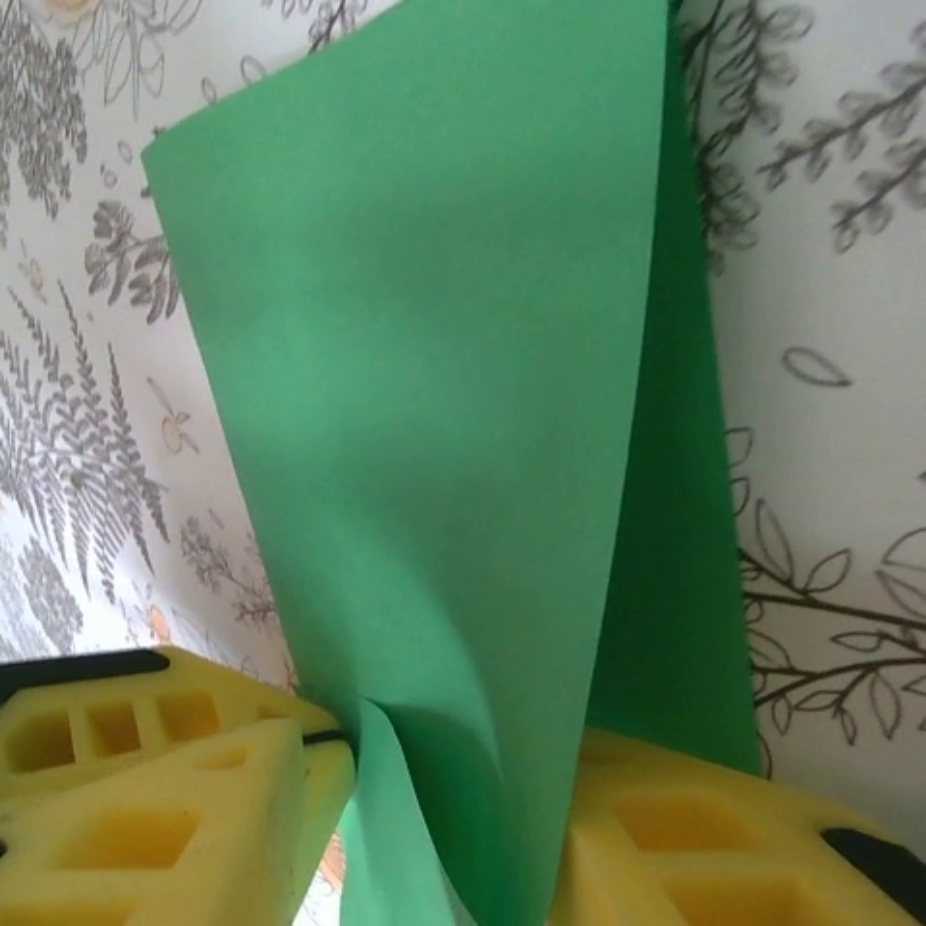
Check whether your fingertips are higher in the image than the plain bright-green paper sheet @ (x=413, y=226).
No.
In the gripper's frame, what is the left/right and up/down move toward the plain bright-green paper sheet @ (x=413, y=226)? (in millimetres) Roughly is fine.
1 millimeter to the right, then 59 millimeters up.
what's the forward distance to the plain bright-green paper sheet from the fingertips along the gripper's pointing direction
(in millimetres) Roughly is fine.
24 millimeters.
